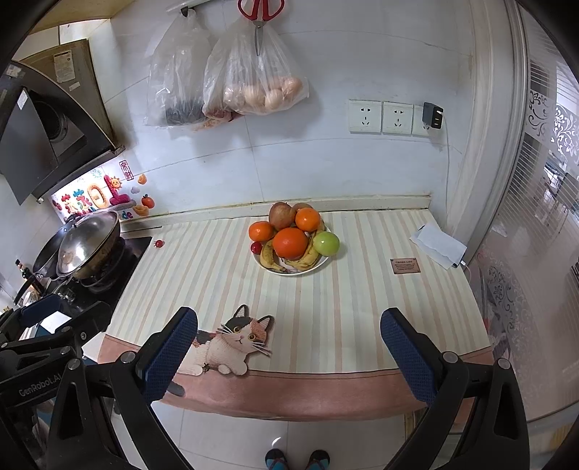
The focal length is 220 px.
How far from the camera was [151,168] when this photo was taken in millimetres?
612

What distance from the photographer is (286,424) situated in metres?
0.842

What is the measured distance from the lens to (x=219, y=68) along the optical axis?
33.5cm

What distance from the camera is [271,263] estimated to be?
51.5 centimetres

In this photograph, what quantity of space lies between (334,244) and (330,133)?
11.27 inches

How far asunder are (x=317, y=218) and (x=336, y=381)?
13.99 inches

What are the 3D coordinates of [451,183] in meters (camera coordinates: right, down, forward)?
(0.487, -0.181, 0.512)

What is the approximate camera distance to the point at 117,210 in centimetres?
74.7

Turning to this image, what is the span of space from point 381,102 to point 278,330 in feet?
1.897

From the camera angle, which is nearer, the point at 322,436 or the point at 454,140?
the point at 454,140

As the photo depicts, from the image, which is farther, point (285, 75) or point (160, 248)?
point (160, 248)

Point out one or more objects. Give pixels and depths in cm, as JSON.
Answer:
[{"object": "white paper", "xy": [438, 244], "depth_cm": 50.3}, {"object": "small red tomato", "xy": [159, 244], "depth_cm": 68.5}, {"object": "red apple", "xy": [281, 216], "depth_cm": 52.1}, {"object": "white plate", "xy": [299, 272], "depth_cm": 49.2}, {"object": "small brown card", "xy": [405, 265], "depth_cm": 49.5}, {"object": "green apple", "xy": [326, 243], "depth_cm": 49.0}]

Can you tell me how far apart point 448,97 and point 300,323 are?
682mm

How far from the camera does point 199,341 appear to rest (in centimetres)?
43.2

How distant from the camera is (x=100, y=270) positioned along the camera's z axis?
538 millimetres

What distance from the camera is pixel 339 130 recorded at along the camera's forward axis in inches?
19.99

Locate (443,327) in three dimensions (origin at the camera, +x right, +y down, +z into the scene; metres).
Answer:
(0.337, 0.176, 0.368)

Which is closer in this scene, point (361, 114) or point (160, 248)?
point (361, 114)
